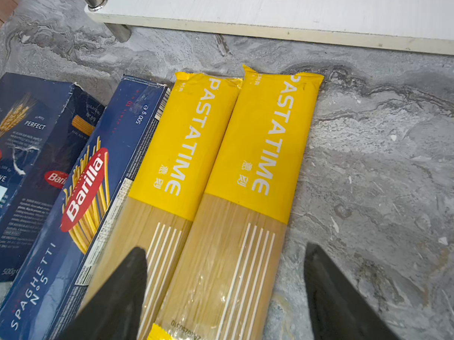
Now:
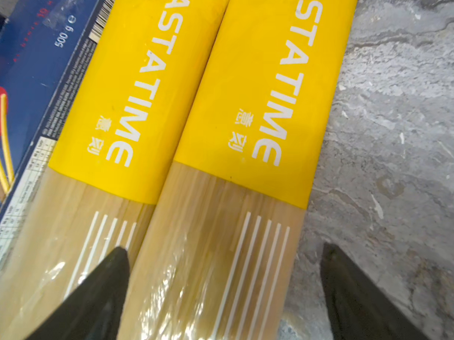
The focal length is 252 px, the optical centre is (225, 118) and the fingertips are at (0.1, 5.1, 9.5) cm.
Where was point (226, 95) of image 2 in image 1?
[236, 152]
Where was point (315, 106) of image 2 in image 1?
[290, 158]
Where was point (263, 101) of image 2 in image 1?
[258, 156]
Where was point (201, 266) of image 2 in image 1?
[220, 258]
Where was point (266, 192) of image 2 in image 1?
[260, 211]
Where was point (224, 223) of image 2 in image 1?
[235, 230]
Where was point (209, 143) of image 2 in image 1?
[225, 181]
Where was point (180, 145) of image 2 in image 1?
[208, 183]
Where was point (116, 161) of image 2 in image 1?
[170, 192]
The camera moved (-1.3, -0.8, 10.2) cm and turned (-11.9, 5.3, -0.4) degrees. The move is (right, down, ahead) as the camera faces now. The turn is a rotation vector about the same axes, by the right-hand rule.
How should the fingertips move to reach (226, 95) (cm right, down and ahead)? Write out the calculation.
In image 1: (236, 152)
Lens distortion: small
Corrected for the turn = (236, 152) rotated by (11.9, -5.3, 0.4) degrees = (213, 99)
Shift in x = 213 − 226 = -13 px
Pixels from centre = 213 − 225 = -12 px
Depth = (focal length × move right − pixels from centre × move ahead) / shift = (252 × (-1.3) − (-12) × 10.2) / (-13) = (-327.6 − (-122.4)) / (-13) = -205.2 / (-13) = 15.8 cm
Right of the camera = (x − centre x) × depth / focal length = (226 − 225) × 15.8 / 252 = 0.1 cm
Down from the camera = (y − centre y) × depth / focal length = (95 − 118) × 15.8 / 252 = -1.4 cm
From the fingertips = (right, down, depth) − fingertips = (0.1, -1.4, 15.8) − (0.1, 5.1, 9.5) = (0.0, -6.5, 6.3) cm
Would closing now pinch that exact spot? no
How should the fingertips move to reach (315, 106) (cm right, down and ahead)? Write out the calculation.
In image 1: (290, 158)
Lens distortion: small
Corrected for the turn = (290, 158) rotated by (11.9, -5.3, 0.4) degrees = (265, 105)
Shift in x = 265 − 315 = -50 px
Pixels from centre = 265 − 225 = 40 px
Depth = (focal length × move right − pixels from centre × move ahead) / shift = (252 × (-1.3) − 40 × 10.2) / (-50) = (-327.6 − 408) / (-50) = -735.6 / (-50) = 14.7 cm
Right of the camera = (x − centre x) × depth / focal length = (315 − 225) × 14.7 / 252 = 5.2 cm
Down from the camera = (y − centre y) × depth / focal length = (106 − 118) × 14.7 / 252 = -0.7 cm
From the fingertips = (right, down, depth) − fingertips = (5.2, -0.7, 14.7) − (0.1, 5.1, 9.5) = (5.1, -5.8, 5.2) cm
Would closing now pinch that exact spot? no
